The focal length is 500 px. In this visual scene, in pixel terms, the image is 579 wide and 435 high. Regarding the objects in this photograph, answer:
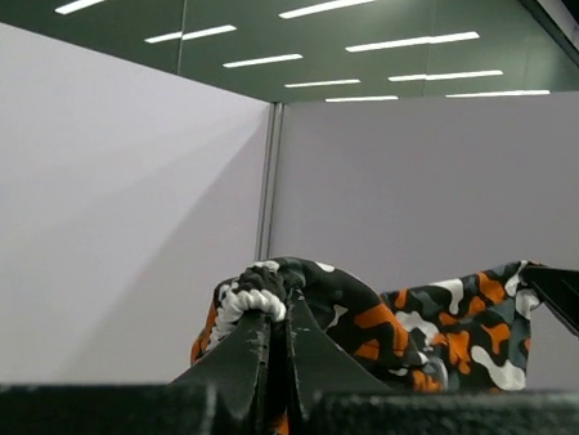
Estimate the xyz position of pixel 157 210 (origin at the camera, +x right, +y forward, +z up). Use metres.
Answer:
(-0.274, 1.041, 0.014)

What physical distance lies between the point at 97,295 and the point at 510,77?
3600mm

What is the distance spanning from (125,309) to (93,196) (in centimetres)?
24.0

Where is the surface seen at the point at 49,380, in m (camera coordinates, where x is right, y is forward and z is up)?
(-0.442, 0.908, -0.299)

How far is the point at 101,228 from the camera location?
0.952 metres

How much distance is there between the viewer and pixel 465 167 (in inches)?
38.63

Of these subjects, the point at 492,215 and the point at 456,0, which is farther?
the point at 456,0

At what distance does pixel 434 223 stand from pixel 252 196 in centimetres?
44.7

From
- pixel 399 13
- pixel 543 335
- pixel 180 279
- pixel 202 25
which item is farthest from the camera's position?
pixel 399 13

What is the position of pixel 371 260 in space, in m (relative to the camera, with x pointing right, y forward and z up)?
(0.173, 1.093, -0.093)

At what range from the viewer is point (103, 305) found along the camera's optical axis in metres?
0.972

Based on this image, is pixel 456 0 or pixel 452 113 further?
pixel 456 0

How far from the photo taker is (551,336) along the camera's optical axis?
852 mm

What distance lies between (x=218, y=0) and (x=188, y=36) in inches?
8.84

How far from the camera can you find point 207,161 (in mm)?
1124

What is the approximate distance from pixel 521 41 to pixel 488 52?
1.363ft

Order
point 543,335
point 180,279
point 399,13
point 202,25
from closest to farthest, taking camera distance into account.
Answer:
point 543,335 → point 180,279 → point 202,25 → point 399,13

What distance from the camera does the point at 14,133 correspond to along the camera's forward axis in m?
0.819

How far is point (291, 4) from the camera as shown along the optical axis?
245.2cm

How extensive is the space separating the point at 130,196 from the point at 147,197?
39 millimetres

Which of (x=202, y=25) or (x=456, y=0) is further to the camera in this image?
(x=456, y=0)

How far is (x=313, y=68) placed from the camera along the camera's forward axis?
2625 millimetres

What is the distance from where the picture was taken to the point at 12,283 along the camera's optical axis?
0.839 metres
